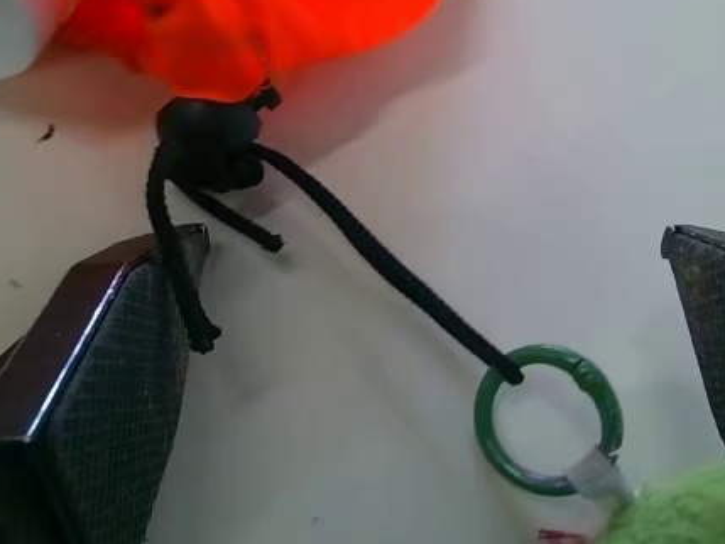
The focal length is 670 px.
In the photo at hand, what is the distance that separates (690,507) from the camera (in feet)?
0.301

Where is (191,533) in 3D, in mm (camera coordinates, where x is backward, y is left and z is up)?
(-90, 22, -34)

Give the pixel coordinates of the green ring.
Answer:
(548, 419)

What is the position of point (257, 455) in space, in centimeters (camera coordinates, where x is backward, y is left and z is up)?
(-9.8, 1.5, -2.6)

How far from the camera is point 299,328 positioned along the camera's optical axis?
0.106 metres

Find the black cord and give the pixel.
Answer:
(387,261)

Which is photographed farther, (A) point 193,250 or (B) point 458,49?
(B) point 458,49

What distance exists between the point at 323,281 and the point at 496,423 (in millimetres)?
36

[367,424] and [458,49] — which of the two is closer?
[367,424]

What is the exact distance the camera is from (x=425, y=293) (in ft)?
0.359

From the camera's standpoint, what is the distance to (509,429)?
0.357 ft

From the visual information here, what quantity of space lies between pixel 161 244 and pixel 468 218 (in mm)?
60

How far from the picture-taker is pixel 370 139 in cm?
12.6

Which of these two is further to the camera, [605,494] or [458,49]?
[458,49]

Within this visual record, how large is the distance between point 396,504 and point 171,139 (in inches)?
2.47

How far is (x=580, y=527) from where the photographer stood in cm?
10.4

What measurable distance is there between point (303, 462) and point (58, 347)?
44 mm

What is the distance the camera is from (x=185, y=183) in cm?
10.5

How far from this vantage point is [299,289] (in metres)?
0.108
